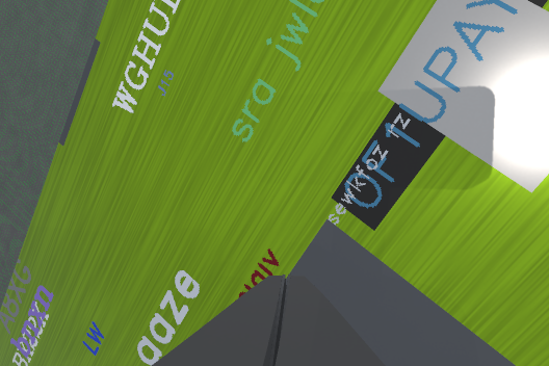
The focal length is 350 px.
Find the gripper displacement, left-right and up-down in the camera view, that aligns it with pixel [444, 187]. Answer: Pointing the fingers straight at pixel [444, 187] calls for a shift of 4.5 centimetres to the right and 1.3 centimetres up.
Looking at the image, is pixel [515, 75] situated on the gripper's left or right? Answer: With respect to the fingers, pixel [515, 75] is located on the right.
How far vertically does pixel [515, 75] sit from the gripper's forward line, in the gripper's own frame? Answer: Relative to where the jaws point in the wrist view, pixel [515, 75] is 4.4 centimetres up.
